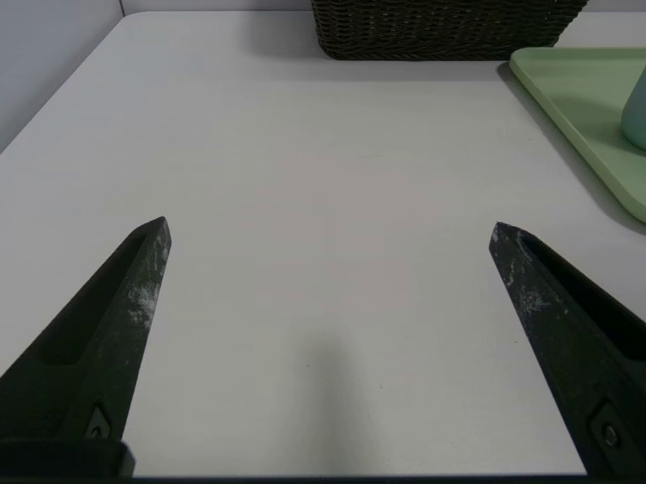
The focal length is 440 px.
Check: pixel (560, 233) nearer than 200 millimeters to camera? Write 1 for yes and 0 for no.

0

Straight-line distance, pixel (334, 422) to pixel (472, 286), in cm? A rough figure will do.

10 centimeters

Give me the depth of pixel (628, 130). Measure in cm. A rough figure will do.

33 centimeters

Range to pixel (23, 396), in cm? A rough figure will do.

6 centimeters

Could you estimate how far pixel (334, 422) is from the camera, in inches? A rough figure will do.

7 inches

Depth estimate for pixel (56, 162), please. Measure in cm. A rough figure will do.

30 centimeters

